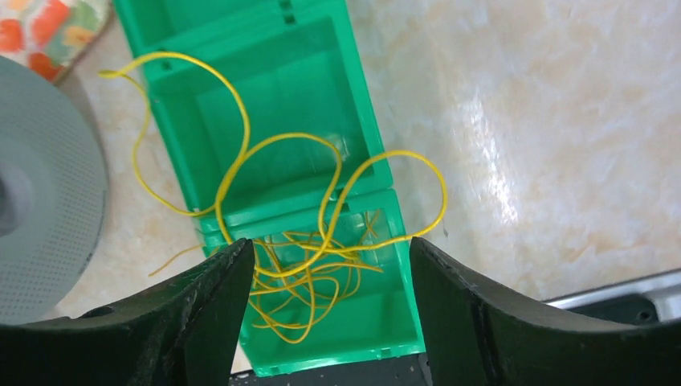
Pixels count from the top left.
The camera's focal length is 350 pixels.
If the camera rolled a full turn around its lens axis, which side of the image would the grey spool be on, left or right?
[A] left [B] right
[A] left
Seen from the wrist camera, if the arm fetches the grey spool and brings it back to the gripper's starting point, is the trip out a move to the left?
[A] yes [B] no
[A] yes
